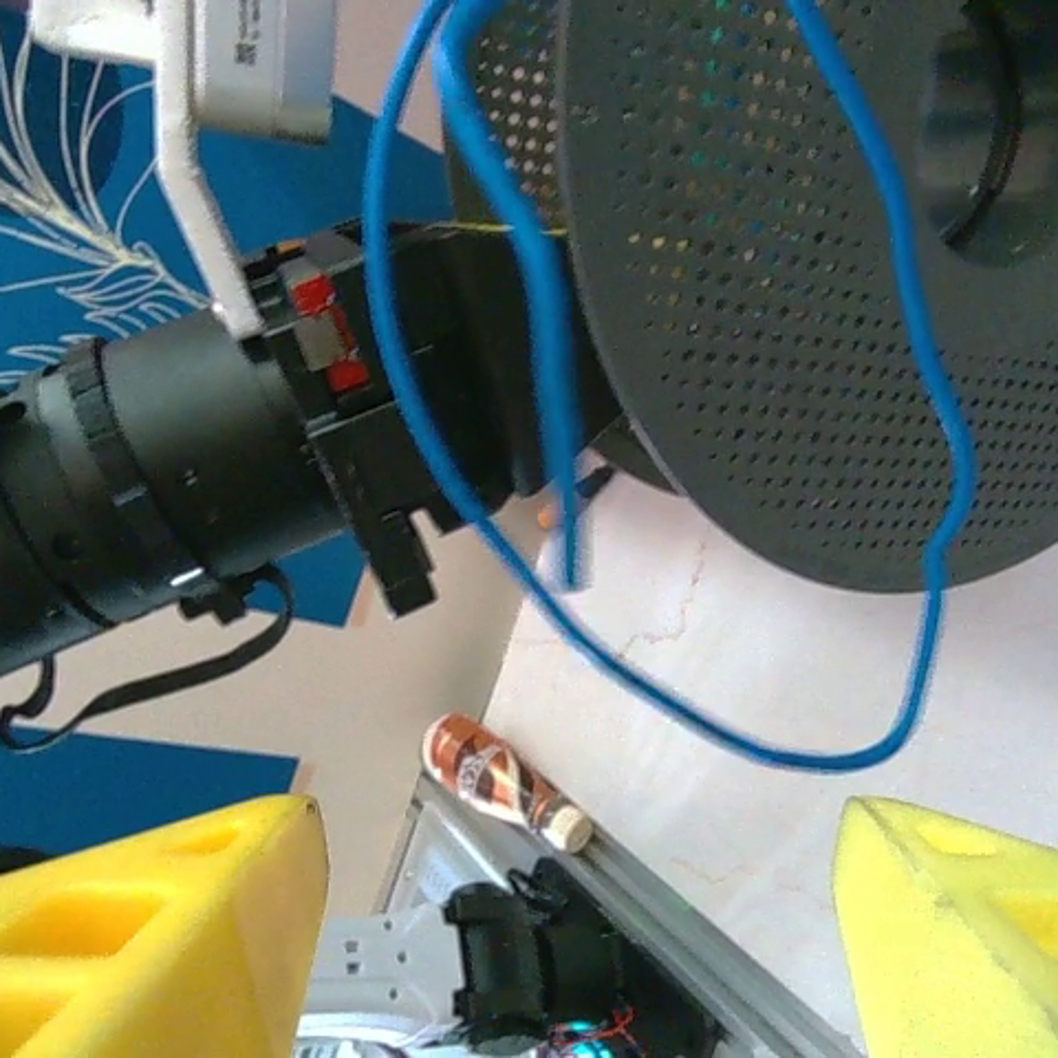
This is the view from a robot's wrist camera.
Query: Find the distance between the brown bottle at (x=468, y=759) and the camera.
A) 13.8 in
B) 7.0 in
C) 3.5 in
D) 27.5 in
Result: D)
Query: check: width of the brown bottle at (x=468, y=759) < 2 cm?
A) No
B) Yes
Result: A)
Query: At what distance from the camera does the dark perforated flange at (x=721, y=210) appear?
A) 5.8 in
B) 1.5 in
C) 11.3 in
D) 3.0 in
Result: A)
